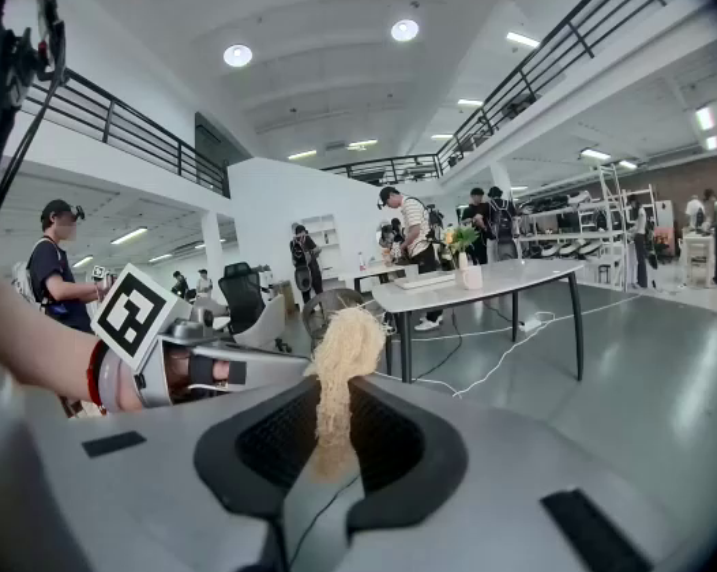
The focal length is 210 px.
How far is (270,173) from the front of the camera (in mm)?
4056

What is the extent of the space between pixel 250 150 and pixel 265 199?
2457mm

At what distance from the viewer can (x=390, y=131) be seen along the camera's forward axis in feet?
18.168

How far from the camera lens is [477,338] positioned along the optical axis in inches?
71.25

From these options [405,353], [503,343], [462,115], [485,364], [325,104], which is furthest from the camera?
[325,104]

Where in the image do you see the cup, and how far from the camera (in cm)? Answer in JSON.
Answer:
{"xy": [469, 275], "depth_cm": 83.1}

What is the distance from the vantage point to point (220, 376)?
0.134 m

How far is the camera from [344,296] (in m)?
1.812

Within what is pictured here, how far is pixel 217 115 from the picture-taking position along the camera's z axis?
3.326m

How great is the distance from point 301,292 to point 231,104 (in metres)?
5.521

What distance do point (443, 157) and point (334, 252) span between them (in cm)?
476.1

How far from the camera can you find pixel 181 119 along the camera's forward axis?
244.2 cm

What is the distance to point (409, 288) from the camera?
42.80 inches

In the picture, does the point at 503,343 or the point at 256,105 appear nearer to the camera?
the point at 503,343

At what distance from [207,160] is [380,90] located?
498.9cm

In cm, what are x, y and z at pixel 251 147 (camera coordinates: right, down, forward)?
(-318.1, -418.0, 493.4)

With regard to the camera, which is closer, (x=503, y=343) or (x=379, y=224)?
(x=503, y=343)

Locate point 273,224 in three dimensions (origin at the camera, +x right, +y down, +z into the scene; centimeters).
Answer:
(-184.7, -134.5, 411.3)
